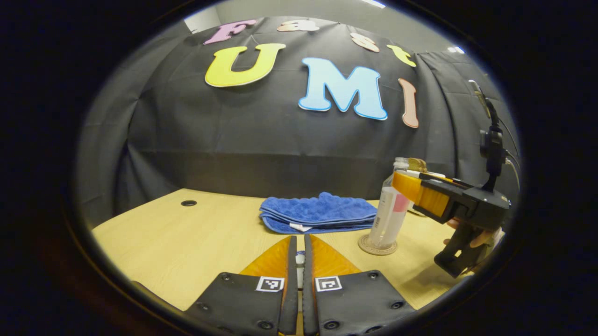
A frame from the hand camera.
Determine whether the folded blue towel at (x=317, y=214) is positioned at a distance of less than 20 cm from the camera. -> no
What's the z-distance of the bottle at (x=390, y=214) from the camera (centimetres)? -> 22.8
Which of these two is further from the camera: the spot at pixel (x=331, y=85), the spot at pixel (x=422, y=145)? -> spot at pixel (x=422, y=145)
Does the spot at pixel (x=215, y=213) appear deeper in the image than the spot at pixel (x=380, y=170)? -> no
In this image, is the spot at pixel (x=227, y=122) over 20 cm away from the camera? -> yes
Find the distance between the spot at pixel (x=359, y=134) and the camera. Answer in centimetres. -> 55.0
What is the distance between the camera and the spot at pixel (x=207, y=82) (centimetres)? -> 43.1
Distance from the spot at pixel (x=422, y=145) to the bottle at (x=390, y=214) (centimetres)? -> 67.5
